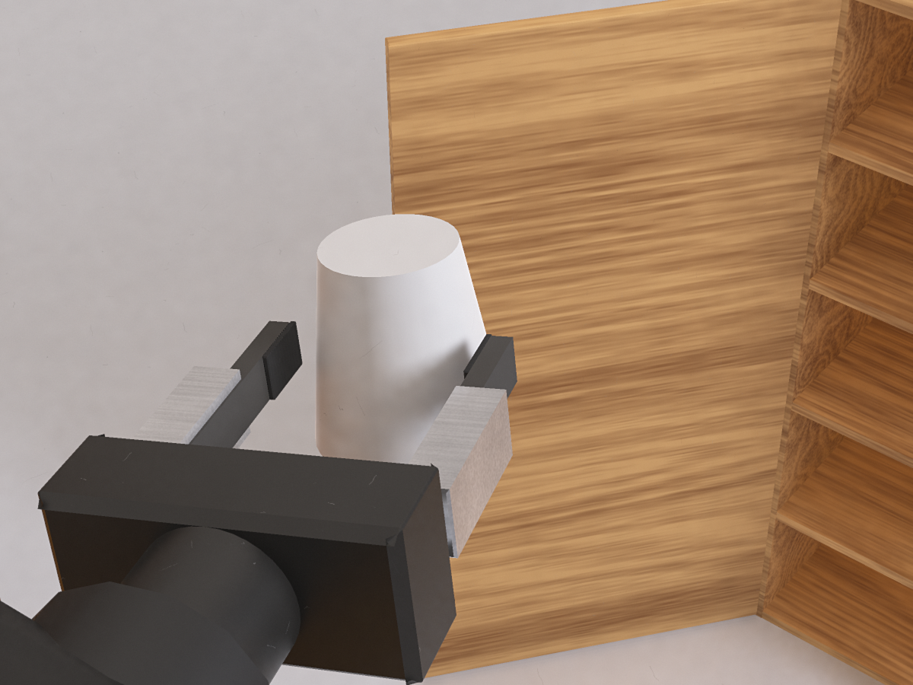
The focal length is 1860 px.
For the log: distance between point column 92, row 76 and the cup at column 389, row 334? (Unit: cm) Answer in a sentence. Point column 92, row 76 and the cup at column 389, row 334 are 218 cm apart.
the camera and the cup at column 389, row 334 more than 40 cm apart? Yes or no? yes
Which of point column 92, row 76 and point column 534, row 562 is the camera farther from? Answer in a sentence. Of point column 92, row 76 and point column 534, row 562, the one farther from the camera is point column 92, row 76.
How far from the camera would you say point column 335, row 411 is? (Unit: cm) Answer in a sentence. The z-distance from the camera to point column 335, row 411 is 71 cm.
